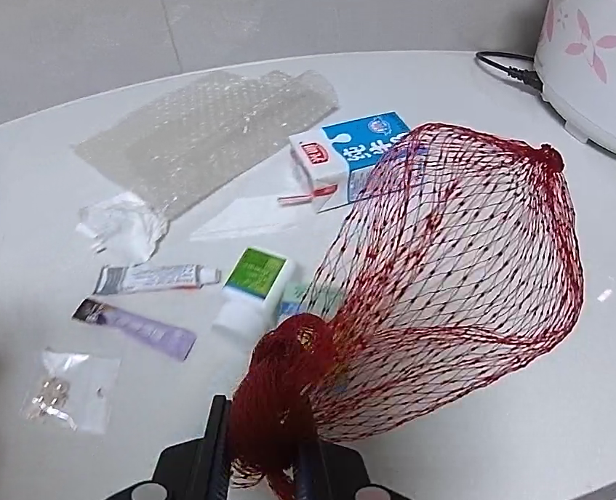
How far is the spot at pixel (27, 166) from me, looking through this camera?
464 millimetres
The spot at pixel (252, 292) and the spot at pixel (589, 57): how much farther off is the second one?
79 millimetres
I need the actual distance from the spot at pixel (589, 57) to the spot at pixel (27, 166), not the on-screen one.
652 millimetres
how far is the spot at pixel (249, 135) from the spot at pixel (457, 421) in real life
337 millimetres
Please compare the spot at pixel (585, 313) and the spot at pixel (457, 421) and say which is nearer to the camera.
The spot at pixel (457, 421)
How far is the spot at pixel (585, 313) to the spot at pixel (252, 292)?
277 millimetres
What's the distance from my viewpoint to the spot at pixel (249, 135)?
458 millimetres
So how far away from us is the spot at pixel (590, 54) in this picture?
374 millimetres
